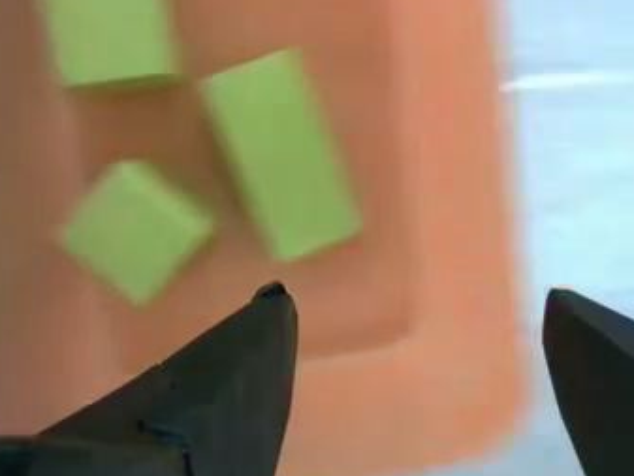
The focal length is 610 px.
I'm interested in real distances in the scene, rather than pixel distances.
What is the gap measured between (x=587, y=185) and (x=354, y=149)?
86 millimetres

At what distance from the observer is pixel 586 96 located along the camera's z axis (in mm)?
208

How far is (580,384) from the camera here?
89 millimetres

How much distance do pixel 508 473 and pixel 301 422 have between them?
80 millimetres

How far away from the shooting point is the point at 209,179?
20.2cm

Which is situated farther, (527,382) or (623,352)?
(527,382)

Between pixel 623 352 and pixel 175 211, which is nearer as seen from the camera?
pixel 623 352

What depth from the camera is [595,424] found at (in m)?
0.085

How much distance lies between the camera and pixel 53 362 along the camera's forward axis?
20.2cm

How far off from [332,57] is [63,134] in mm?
90

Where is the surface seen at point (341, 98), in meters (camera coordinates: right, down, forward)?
(0.009, -0.047, 0.203)

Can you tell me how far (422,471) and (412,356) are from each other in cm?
4.3

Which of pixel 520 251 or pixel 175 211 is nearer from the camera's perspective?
pixel 175 211

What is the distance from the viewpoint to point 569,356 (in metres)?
0.093

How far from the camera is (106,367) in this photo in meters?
0.209

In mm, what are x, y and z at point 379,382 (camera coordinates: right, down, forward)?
(22, 51, 217)

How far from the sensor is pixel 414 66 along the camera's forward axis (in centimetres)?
20.3

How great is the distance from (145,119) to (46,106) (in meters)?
0.031

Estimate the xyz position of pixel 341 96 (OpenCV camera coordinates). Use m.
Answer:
(0.009, -0.048, 0.203)

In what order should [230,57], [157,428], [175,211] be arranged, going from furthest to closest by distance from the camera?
[230,57] > [175,211] > [157,428]

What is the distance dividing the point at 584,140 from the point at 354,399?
0.406 feet

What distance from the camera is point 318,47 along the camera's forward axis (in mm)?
200

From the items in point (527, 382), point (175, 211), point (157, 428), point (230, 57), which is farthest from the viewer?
point (527, 382)
